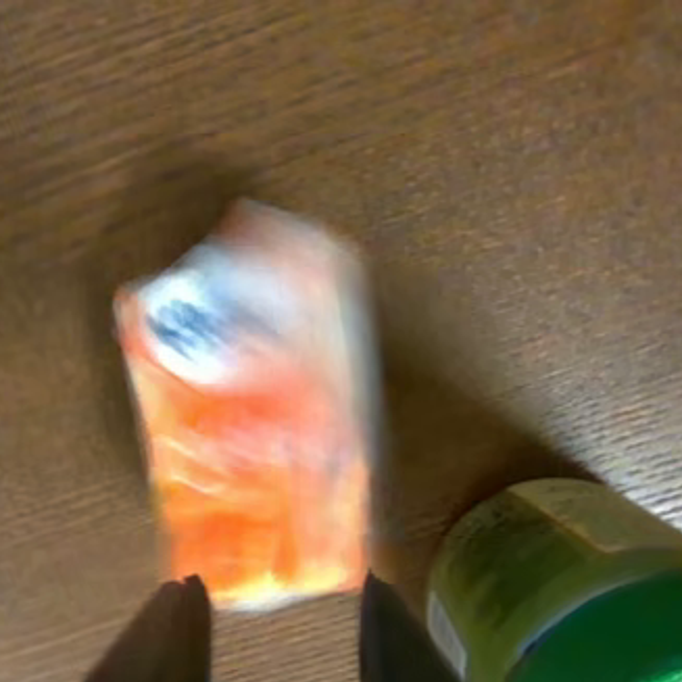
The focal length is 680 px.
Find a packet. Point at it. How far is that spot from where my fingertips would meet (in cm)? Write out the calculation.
Where the fingertips would meet: pixel (263, 622), depth: about 9.5 cm
Packet: pixel (245, 336), depth: about 14.4 cm
Forward = object depth - fingertip depth = 14.4 - 9.5 = 4.9 cm
Right of the fingertips: about -0.4 cm
Down from the fingertips: about -4.3 cm
Straight-line distance = sqrt(forward^2 + right^2 + down^2) = sqrt(4.9^2 + (-0.4)^2 + (-4.3)^2) = 6.5 cm
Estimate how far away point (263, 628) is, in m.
0.188
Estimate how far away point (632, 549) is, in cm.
13.0
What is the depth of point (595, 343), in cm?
17.5
